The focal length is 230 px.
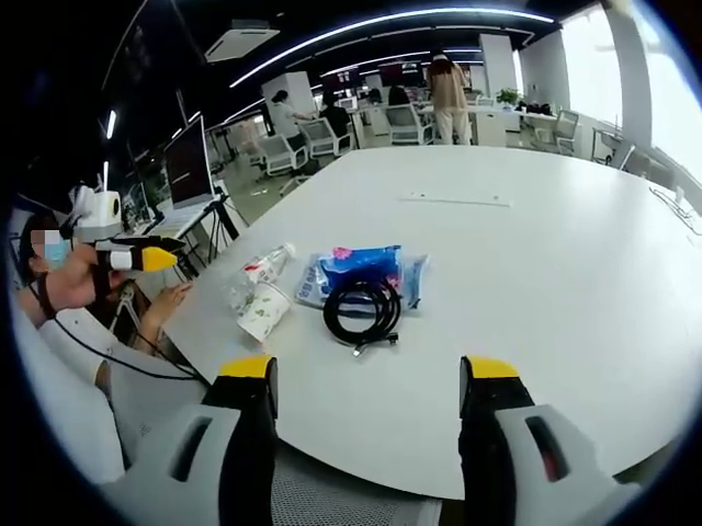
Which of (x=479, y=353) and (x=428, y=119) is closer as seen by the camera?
(x=479, y=353)

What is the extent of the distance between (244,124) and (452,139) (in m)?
4.878

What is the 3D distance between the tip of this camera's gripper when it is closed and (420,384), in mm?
147

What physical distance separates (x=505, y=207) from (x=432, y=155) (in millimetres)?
508

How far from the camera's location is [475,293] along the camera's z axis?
0.309 metres

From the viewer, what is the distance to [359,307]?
0.328 meters

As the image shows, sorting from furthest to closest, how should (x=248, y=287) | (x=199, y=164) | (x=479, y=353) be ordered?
(x=199, y=164) > (x=248, y=287) > (x=479, y=353)

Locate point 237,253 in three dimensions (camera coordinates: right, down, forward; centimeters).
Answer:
(-33.5, -0.3, 56.2)

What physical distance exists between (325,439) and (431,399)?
0.414ft

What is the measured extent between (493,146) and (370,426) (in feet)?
10.741

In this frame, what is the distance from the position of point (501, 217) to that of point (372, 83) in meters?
4.800

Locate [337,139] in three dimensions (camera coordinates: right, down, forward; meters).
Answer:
(-0.311, -1.465, 2.679)

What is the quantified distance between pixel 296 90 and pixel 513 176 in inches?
229.74

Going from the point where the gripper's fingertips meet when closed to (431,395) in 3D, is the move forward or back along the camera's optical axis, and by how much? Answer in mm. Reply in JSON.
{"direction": "forward", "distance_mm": 86}

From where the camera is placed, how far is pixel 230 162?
4733mm

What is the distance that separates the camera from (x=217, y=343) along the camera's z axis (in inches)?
12.88

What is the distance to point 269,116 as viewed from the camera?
15.134 feet

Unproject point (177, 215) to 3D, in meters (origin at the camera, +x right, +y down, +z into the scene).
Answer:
(-0.594, -0.127, 0.562)

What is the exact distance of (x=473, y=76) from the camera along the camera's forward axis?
3.803m

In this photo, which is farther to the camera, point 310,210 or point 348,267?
point 310,210

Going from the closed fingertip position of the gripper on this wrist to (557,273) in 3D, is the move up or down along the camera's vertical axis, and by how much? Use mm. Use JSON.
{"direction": "up", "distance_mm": 24}

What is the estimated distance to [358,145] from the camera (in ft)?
11.973

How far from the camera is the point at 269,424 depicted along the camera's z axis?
2.51 inches

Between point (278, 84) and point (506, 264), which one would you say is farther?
point (278, 84)

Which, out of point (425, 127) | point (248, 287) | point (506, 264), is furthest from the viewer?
point (425, 127)

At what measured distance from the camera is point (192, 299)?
44.5 centimetres

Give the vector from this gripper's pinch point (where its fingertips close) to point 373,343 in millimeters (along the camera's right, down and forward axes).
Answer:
(4, 60, 157)
